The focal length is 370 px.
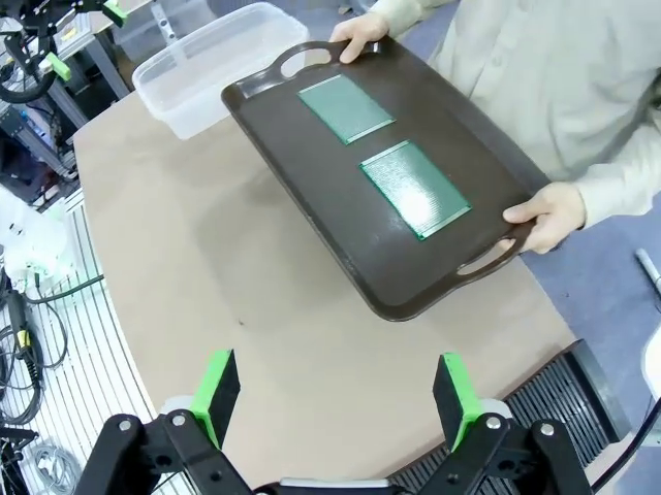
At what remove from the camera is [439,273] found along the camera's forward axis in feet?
1.260

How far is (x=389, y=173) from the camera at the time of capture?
435 mm

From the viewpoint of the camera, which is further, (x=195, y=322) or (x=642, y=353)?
(x=642, y=353)

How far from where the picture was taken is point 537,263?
144.4 centimetres

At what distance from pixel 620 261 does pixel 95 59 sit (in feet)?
8.659

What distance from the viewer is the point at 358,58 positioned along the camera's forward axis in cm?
51.3

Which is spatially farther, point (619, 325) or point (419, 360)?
point (619, 325)

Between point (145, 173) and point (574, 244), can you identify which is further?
point (574, 244)

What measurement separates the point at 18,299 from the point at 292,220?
71.5 cm

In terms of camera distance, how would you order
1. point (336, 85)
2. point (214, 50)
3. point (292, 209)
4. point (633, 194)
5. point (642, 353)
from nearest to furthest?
point (633, 194)
point (336, 85)
point (292, 209)
point (214, 50)
point (642, 353)

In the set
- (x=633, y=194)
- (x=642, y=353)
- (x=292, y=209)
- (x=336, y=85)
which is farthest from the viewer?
(x=642, y=353)

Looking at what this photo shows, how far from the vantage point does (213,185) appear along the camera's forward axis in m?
0.604

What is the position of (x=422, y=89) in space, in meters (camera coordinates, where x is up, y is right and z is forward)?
(0.246, 0.134, 0.487)

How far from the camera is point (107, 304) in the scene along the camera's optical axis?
0.680 meters

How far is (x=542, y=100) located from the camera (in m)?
0.409

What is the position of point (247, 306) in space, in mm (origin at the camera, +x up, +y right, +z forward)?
(-72, -123, 529)

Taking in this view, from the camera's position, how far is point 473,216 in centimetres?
41.1

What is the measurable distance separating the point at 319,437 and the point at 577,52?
1.968ft

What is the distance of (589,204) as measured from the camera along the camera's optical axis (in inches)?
13.88

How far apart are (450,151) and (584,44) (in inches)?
9.09

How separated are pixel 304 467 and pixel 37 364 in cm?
66.0

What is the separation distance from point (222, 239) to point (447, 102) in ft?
1.314

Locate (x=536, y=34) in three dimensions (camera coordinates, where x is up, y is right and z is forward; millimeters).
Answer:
(284, 261, 355)
